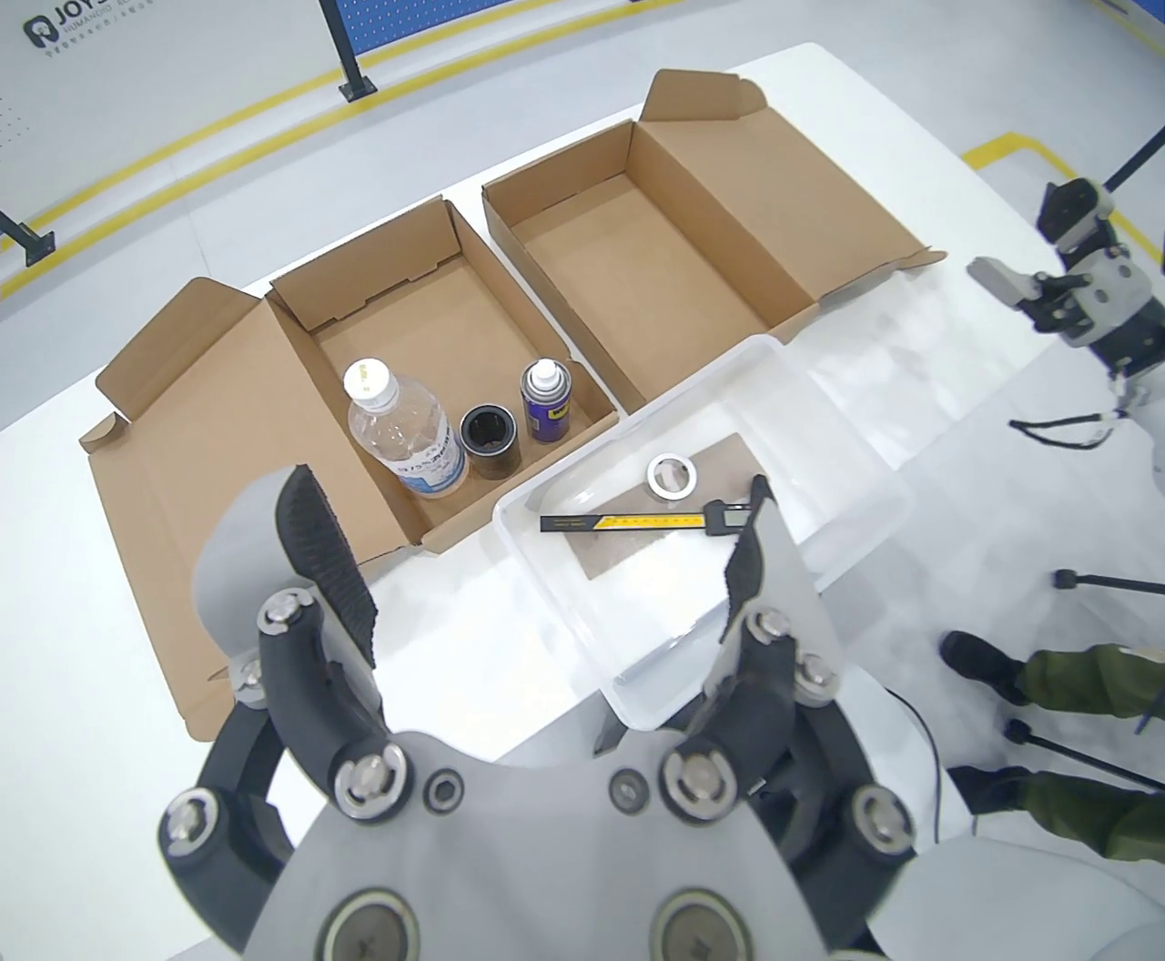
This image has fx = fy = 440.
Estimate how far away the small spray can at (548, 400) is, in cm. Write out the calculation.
Physical size ≈ 3.9 cm
Endpoints: (523, 400), (570, 400)
Size in pixels = 570 − 523 = 47 px
Distance from the camera = focal length × physical size / size in pixels = 440 × 3.9 / 47 = 36.5 cm
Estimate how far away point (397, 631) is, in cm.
40.6
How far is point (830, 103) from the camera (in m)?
0.613
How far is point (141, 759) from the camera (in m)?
0.373
